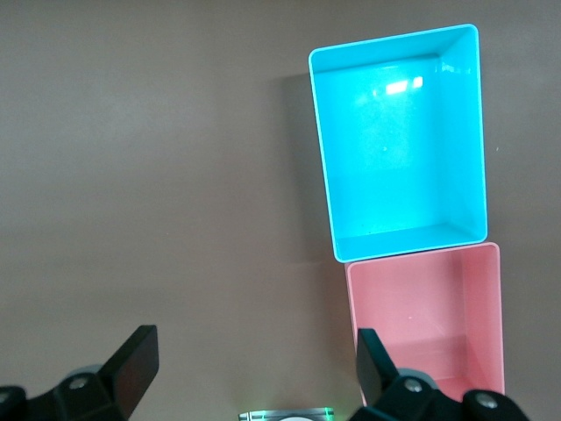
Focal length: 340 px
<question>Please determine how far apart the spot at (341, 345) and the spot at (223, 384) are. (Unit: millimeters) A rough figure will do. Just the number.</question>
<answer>254</answer>
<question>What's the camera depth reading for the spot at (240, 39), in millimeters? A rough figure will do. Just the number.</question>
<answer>572</answer>
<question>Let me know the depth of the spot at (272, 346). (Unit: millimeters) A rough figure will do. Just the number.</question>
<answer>671</answer>
